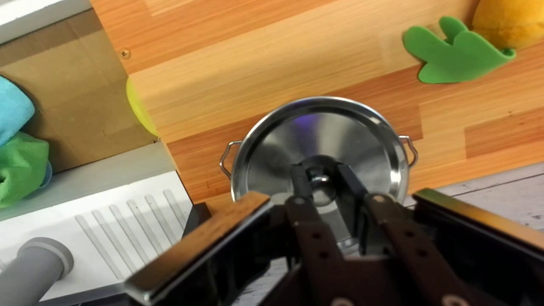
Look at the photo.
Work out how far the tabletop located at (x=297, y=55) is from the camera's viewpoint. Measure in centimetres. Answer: Approx. 22.7cm.
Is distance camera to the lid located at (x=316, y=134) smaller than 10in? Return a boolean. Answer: True
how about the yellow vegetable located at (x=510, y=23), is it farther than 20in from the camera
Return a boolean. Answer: False
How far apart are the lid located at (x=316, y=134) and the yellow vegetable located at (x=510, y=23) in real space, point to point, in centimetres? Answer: Approx. 13.8cm.
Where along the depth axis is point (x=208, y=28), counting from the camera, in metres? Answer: Approx. 0.220m.
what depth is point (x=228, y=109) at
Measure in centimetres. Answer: Approx. 24.4cm.
